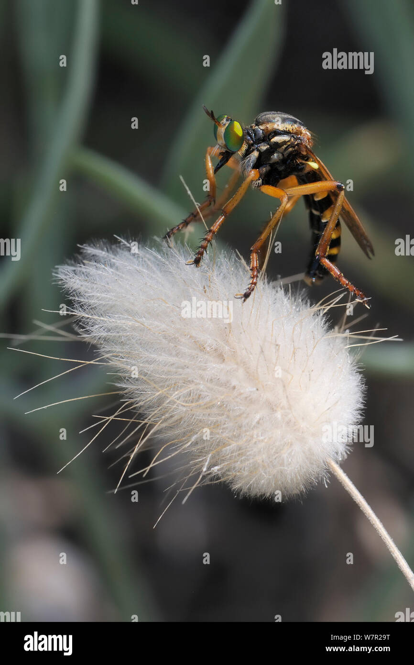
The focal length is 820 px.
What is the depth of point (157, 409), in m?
0.051
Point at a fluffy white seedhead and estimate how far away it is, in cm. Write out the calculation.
Position in the image: (219, 364)
Edge pixels: (80, 258), (341, 458)
Apparent span = √((341 - 80)² + (458 - 258)²) = 329 px
True span ≈ 2.0 cm
Depth = focal length × true span / apparent span = 820 × 2.0 / 329 = 5.0 cm
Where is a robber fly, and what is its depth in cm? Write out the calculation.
Position in the image: (282, 180)
Edge pixels: (204, 106), (368, 306)
Apparent span = √((368 - 204)² + (306 - 106)²) = 259 px
True span ≈ 1.8 cm
Depth = focal length × true span / apparent span = 820 × 1.8 / 259 = 5.7 cm
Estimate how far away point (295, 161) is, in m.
0.057
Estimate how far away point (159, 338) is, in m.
0.051
